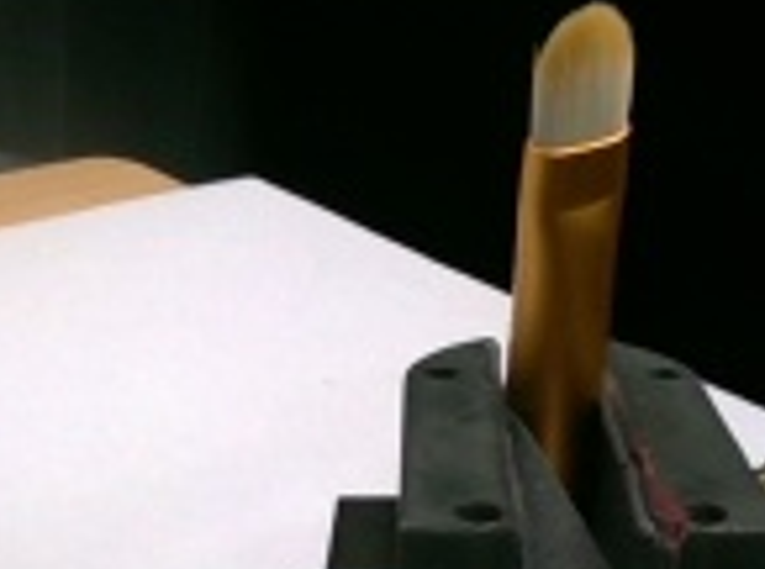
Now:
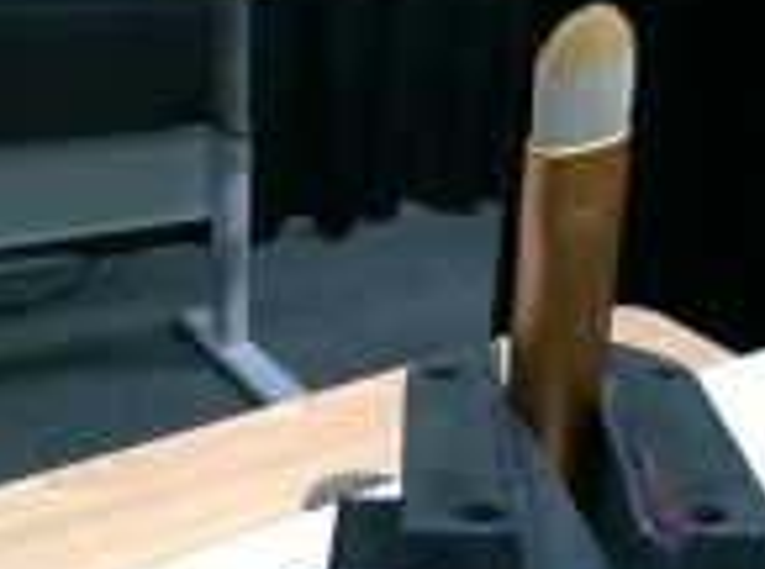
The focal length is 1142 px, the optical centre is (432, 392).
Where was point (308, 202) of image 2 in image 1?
out of view
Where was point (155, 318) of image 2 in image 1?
out of view
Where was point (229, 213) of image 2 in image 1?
out of view
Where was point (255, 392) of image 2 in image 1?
out of view
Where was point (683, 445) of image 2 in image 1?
on the gripper
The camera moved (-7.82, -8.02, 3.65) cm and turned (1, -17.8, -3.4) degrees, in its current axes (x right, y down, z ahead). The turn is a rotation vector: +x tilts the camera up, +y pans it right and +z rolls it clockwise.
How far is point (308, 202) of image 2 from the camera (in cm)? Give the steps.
Same point in image 1: out of view, so can't triangulate
Estimated depth ≈ 222.3 cm
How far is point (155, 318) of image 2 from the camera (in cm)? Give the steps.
Same point in image 1: out of view, so can't triangulate
Estimated depth ≈ 200.4 cm
